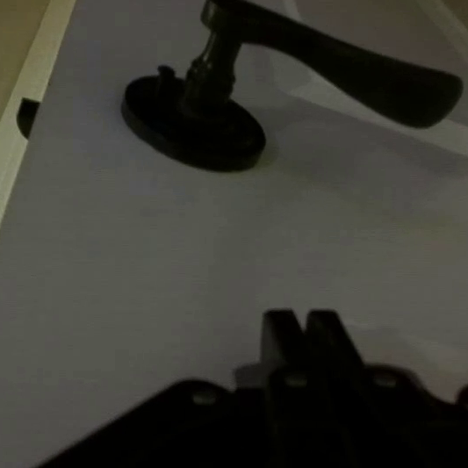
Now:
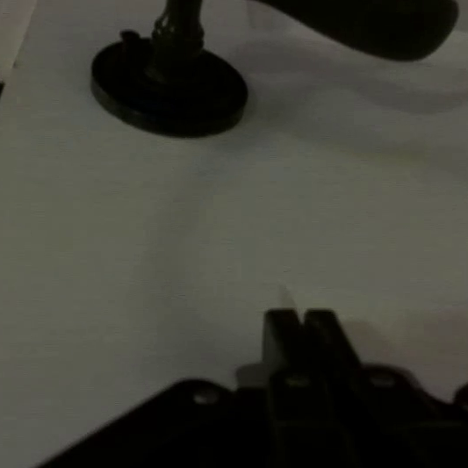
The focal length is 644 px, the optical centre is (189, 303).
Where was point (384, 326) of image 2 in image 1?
out of view
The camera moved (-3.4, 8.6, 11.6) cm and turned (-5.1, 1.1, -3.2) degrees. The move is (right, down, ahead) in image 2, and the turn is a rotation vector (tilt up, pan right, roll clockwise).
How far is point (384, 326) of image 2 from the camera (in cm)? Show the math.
Same point in image 1: out of view, so can't triangulate
Depth ≈ 20.7 cm
